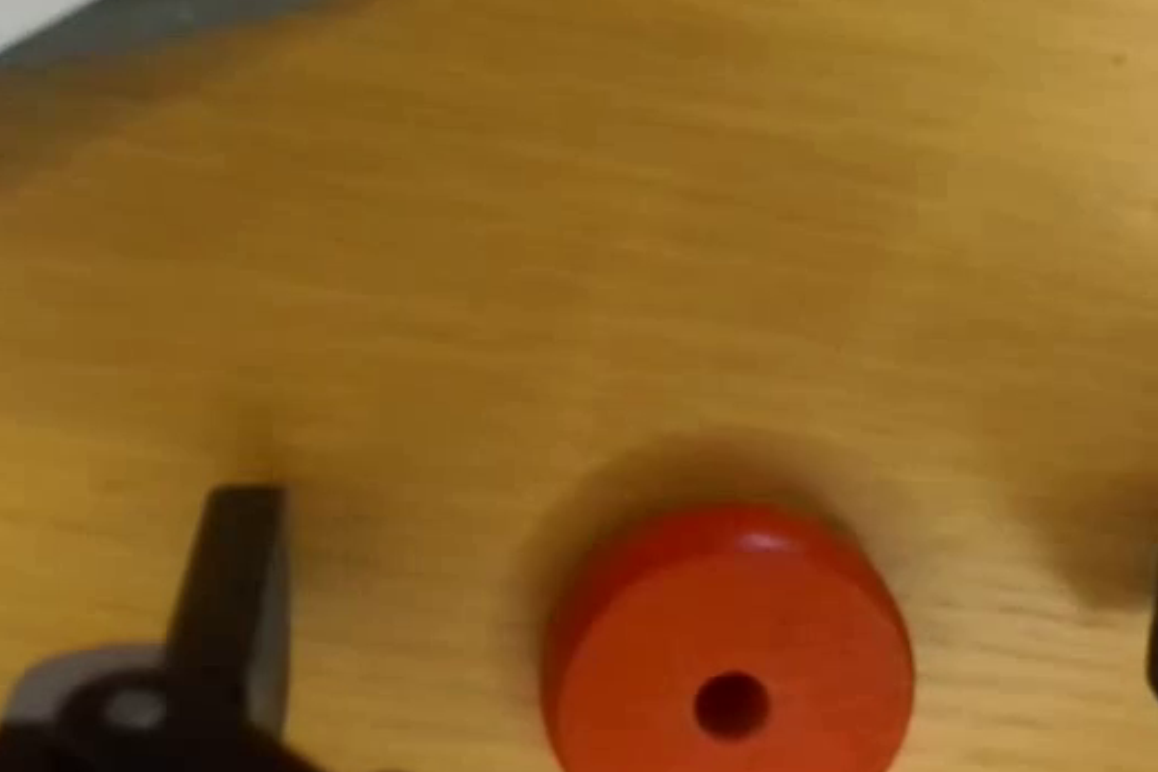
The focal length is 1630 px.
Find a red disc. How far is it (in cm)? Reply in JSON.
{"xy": [726, 653], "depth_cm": 15.9}
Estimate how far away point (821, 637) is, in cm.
15.9
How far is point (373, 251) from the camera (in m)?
0.155
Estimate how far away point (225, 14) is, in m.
0.143
